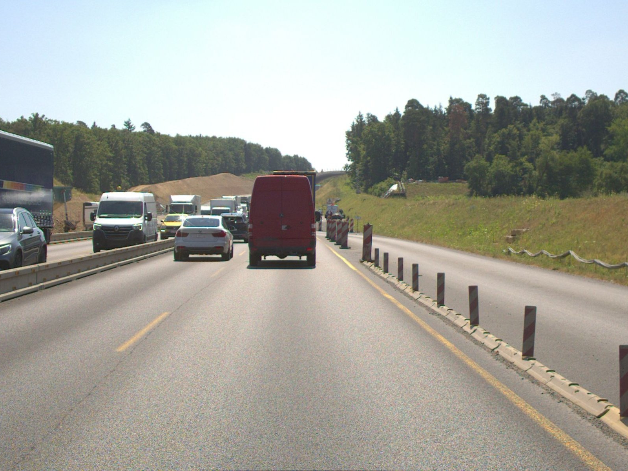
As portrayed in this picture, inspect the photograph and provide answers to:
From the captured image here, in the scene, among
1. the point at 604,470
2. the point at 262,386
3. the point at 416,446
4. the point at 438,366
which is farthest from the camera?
the point at 438,366

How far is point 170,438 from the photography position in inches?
362

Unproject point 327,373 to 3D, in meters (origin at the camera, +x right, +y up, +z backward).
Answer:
(0.13, -1.31, -12.81)

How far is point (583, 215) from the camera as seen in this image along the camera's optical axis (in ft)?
203

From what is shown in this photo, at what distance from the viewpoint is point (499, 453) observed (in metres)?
8.66

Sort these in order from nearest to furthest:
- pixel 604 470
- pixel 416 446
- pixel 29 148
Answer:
pixel 604 470
pixel 416 446
pixel 29 148

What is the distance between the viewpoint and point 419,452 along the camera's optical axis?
861 centimetres

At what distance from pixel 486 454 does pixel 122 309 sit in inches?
518

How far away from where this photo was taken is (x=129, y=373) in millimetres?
12878

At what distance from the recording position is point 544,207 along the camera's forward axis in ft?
244

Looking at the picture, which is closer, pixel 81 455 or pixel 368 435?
pixel 81 455

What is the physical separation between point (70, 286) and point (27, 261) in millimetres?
1657

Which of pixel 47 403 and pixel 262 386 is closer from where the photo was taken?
pixel 47 403

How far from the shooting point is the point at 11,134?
40153 mm

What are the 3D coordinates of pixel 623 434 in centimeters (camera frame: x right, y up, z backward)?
(215, -137, -937)

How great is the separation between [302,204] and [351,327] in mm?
19975

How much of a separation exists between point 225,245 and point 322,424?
32960 mm

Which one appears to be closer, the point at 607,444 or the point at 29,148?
the point at 607,444

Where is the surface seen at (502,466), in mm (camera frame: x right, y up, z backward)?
(1141, -1383, -8131)

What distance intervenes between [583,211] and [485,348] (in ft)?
162

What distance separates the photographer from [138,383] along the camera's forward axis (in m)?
11.9

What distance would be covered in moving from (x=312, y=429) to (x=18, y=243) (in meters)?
19.9

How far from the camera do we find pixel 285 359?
14.2m
